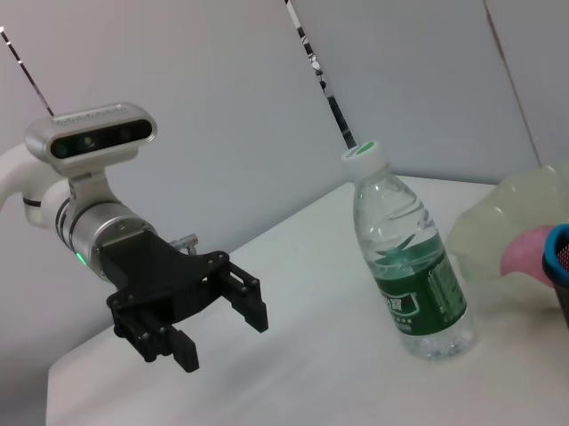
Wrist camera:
<question>Give the depth of the bottle at (412, 265) relative to the camera. [centimetres]</question>
<answer>40.0 cm.</answer>
<question>Determine whether the spot at (67, 295) is positioned farther from the camera than the spot at (317, 316).</question>
<answer>yep</answer>
<question>Nearer to camera: the spot at (360, 261), or the spot at (213, 92)?</question>
<answer>I'd say the spot at (360, 261).</answer>
